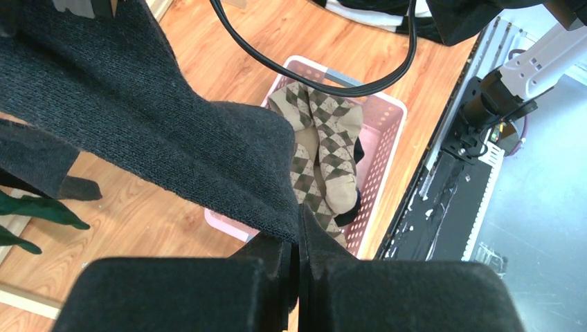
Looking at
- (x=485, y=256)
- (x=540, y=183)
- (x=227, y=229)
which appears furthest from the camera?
(x=540, y=183)

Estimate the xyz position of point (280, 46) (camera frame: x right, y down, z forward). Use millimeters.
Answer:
(-37, -240, 583)

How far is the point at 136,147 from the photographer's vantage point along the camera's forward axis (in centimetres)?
8.5

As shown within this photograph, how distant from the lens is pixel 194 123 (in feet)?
0.312

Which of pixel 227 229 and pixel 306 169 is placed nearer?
pixel 227 229

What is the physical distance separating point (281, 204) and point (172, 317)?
0.080 m

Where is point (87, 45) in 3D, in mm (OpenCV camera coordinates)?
(-59, -35, 83)

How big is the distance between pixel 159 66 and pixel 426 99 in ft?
1.952

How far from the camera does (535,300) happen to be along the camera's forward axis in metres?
0.489

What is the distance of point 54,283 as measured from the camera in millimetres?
400

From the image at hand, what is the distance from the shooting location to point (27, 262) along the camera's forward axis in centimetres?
40.3

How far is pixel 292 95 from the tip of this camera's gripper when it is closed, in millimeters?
335

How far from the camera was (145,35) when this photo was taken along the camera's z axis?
0.294 feet

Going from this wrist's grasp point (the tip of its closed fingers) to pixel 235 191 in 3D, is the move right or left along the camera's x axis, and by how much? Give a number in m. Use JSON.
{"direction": "left", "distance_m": 0.020}

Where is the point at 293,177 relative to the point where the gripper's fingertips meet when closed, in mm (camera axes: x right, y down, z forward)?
(-7, -6, 287)

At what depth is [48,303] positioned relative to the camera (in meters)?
0.386

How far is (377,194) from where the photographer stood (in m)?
0.420

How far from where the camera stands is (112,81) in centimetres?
8.6

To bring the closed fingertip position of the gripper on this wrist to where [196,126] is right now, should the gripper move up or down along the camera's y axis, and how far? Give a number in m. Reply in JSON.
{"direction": "up", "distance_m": 0.032}

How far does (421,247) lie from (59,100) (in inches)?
20.26

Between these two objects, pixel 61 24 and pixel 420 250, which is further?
pixel 420 250

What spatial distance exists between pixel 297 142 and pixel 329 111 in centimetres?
7.4

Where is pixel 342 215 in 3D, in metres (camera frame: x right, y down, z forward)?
(0.065, 0.068, 0.440)

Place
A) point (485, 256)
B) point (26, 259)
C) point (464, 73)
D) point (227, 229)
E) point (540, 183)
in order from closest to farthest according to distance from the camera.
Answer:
point (227, 229)
point (26, 259)
point (485, 256)
point (540, 183)
point (464, 73)

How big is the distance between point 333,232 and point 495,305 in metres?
0.398

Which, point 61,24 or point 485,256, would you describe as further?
point 485,256
